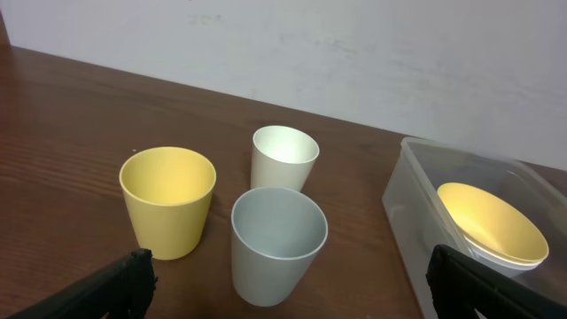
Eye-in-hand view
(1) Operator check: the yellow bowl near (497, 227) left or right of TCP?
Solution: right
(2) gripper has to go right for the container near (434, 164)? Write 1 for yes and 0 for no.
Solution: 1
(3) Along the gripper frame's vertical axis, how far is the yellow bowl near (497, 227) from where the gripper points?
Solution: 157 mm down
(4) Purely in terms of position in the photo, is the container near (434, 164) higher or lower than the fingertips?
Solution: higher
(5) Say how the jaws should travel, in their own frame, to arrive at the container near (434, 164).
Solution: 197 mm right, 99 mm down, 267 mm forward
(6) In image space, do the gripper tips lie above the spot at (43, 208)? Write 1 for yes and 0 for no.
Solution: 0
